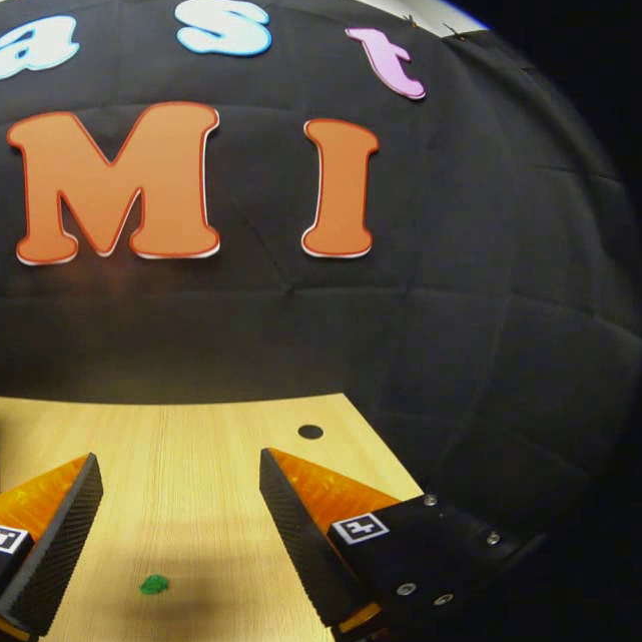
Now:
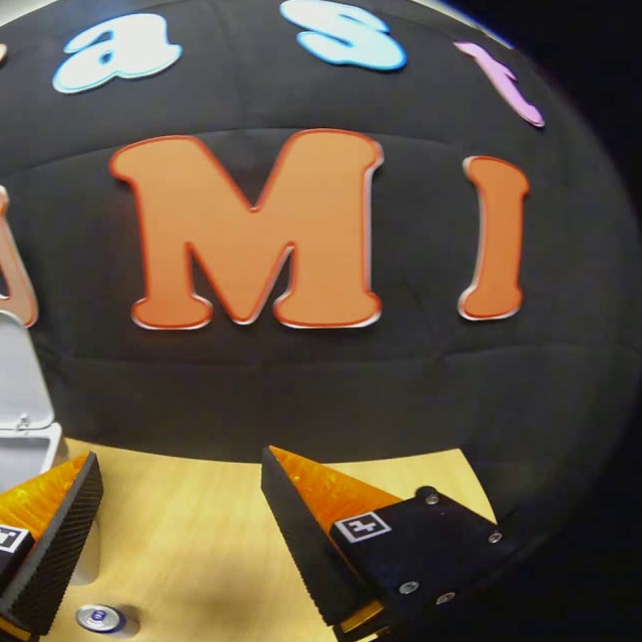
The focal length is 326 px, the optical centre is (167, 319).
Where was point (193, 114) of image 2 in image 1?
[77, 96]
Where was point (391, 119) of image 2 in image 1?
[240, 93]
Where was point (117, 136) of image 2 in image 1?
[18, 114]
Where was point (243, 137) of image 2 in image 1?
[109, 112]
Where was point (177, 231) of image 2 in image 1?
[52, 183]
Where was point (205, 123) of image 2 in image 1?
[85, 102]
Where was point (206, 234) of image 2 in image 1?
[74, 185]
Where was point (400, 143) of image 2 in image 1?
[244, 111]
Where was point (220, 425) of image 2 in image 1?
[95, 356]
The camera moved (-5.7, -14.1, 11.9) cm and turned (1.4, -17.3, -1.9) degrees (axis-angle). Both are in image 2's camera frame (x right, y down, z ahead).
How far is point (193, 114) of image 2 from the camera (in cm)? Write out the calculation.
Match in image 1: (77, 96)
Lens distortion: too large to triangulate
Estimated depth ≈ 44.1 cm
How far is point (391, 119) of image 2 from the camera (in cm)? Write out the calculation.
Match in image 1: (240, 93)
Lens distortion: too large to triangulate
Estimated depth ≈ 34.3 cm
